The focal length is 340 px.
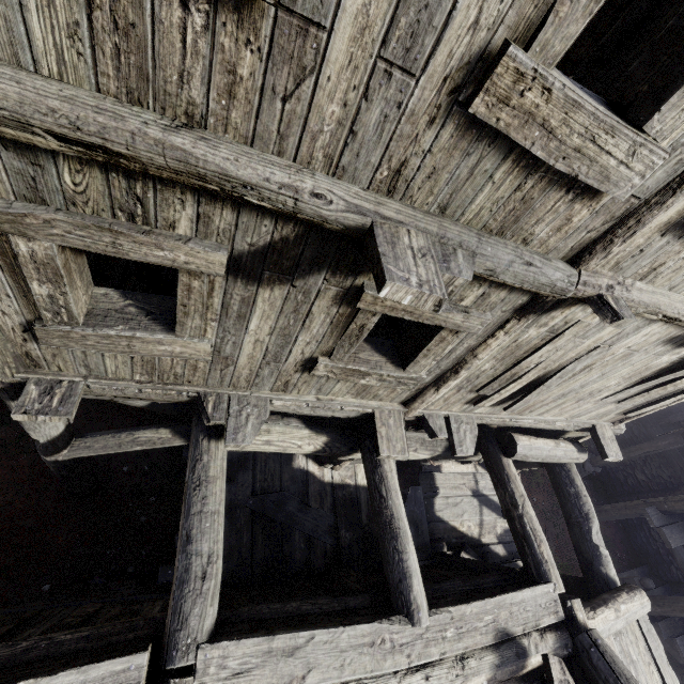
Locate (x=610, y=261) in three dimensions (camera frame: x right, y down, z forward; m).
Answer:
(2.27, -0.68, 2.89)

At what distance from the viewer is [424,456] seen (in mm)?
5699

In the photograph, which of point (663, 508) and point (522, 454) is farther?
point (663, 508)

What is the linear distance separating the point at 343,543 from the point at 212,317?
5.40m

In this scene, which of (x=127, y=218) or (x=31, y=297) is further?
(x=31, y=297)

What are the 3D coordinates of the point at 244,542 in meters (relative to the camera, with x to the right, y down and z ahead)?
(-1.66, 3.41, 5.82)

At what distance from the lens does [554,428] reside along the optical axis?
6.19 m

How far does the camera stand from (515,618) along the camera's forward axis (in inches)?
157

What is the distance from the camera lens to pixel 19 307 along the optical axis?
2.64 metres

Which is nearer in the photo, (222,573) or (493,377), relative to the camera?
(493,377)

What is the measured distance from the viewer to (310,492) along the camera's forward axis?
6.71 meters

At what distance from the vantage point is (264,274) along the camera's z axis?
262 cm

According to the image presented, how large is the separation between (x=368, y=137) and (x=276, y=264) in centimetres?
108

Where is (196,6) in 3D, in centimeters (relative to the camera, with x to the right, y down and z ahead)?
(-60, -139, 141)

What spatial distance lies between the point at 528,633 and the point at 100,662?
4.36 meters

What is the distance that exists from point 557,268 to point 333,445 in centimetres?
364

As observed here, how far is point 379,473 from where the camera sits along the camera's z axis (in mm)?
4531

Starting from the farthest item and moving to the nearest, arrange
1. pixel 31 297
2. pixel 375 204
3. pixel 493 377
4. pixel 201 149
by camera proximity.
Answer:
pixel 493 377, pixel 31 297, pixel 375 204, pixel 201 149

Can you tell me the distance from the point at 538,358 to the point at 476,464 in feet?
18.5

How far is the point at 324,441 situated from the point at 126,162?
13.5 ft

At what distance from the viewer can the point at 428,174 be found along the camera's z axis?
2.11 meters

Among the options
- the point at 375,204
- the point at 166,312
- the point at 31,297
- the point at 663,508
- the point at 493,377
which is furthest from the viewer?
the point at 663,508

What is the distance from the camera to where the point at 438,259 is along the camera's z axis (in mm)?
2275
